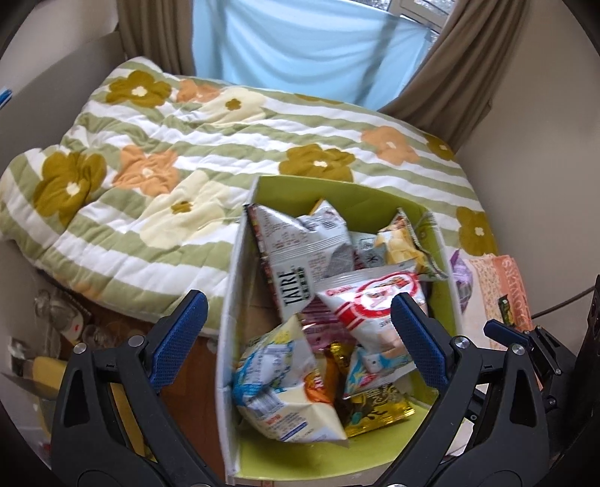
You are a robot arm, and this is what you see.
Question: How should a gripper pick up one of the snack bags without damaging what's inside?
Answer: Grip it gently by a sealed edge so the contents don't get crushed.

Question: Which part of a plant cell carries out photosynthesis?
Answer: The chloroplast

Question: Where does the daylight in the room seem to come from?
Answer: The window at the back

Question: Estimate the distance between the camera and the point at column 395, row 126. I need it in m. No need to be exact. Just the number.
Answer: 1.00

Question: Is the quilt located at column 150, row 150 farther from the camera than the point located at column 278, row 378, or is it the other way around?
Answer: quilt

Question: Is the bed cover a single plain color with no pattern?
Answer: No, it has stripes and large flowers on it.

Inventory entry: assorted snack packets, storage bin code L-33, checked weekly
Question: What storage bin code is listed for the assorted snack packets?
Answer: L-33

